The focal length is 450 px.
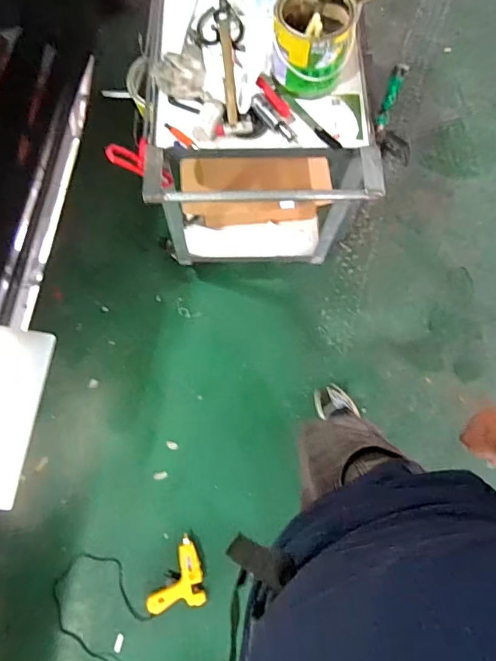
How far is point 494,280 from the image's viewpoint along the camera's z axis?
153.6cm

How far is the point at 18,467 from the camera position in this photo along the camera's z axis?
1.053 meters

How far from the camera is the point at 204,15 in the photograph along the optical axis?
100.5cm

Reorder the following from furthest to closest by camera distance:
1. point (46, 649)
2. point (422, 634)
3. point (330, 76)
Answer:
1. point (46, 649)
2. point (330, 76)
3. point (422, 634)

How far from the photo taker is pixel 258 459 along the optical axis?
1434mm

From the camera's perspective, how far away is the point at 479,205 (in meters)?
1.561

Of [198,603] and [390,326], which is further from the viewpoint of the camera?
[390,326]

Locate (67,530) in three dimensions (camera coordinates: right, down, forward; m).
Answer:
(-0.537, 0.591, 1.378)

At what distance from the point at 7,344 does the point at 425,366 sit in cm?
122.6

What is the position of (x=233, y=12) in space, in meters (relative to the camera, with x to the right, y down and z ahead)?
(-0.034, -0.748, 1.018)

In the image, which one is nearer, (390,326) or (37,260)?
(37,260)

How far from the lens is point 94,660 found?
1306 mm

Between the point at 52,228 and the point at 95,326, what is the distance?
1.133 ft

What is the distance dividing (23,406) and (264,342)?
74.8cm

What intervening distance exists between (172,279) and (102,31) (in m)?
0.981

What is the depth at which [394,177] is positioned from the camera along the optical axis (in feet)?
5.287

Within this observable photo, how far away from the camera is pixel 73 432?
1.454m

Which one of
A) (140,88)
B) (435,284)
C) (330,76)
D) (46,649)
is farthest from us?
(435,284)

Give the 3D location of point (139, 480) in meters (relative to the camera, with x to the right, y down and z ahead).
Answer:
(-0.336, 0.457, 1.419)

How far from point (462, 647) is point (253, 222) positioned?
1358 mm

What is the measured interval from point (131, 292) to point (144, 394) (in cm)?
35.4

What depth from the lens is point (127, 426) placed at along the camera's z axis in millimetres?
1455
